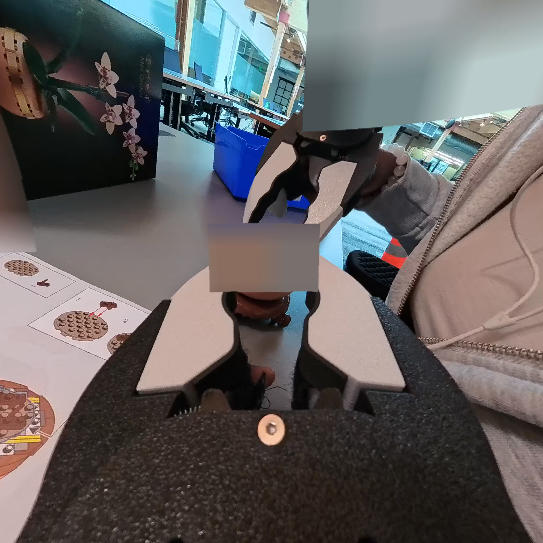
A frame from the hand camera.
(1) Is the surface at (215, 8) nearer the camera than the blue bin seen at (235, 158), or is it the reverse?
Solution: Should be the blue bin seen at (235, 158).
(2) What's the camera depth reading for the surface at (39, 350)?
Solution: 14.0 centimetres.
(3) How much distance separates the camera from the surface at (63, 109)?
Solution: 23.6 centimetres.
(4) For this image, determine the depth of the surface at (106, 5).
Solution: About 23.0 centimetres.
